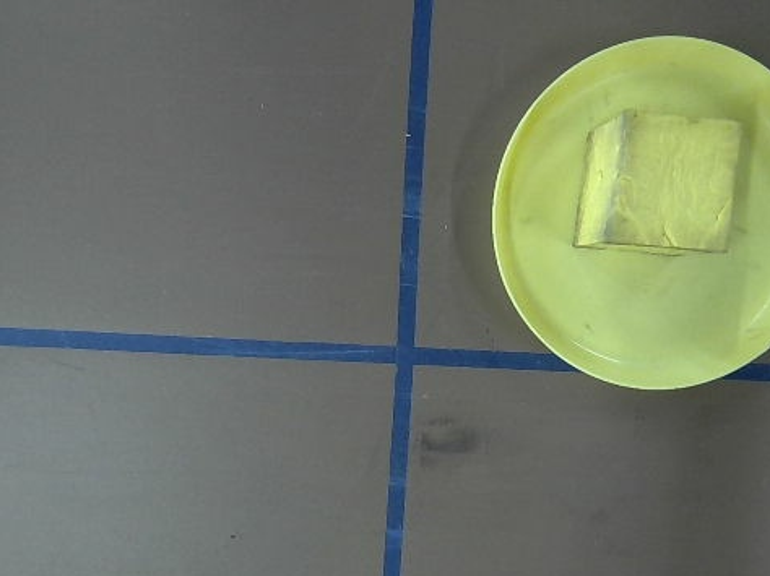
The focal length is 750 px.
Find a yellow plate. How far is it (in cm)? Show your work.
Pixel: (640, 320)
Endpoints: (663, 38), (663, 386)
Size in pixels = 386 − 38 = 348 px
Actual size ≈ 18.4 cm
Depth = focal length × actual size / size in pixels = 750 × 18.4 / 348 = 39.7 cm
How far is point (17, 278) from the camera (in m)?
0.409
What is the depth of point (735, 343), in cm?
41.8
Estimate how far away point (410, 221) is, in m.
0.413
